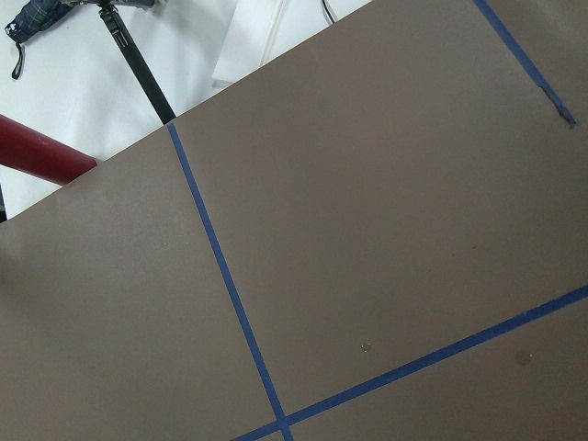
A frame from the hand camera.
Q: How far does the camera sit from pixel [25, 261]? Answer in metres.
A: 0.599
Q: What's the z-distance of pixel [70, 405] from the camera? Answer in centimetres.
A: 53.3
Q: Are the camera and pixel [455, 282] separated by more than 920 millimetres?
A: Nope.
